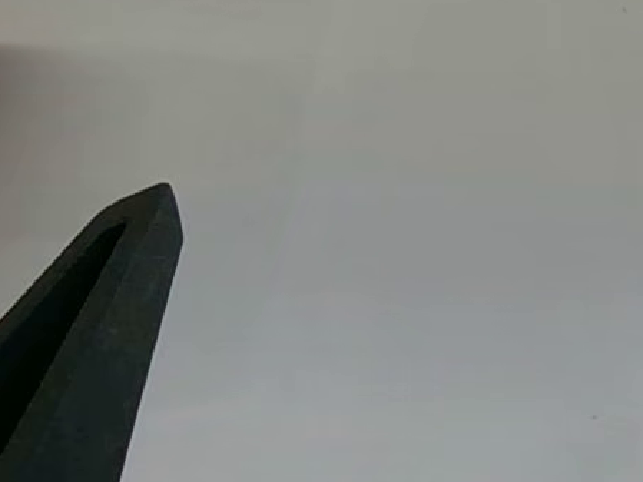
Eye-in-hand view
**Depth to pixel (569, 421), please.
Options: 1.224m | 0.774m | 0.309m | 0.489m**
0.309m

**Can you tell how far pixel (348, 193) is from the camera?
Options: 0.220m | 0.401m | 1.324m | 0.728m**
0.401m

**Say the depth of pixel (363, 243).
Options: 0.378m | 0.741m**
0.378m

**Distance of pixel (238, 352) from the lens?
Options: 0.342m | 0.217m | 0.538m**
0.342m

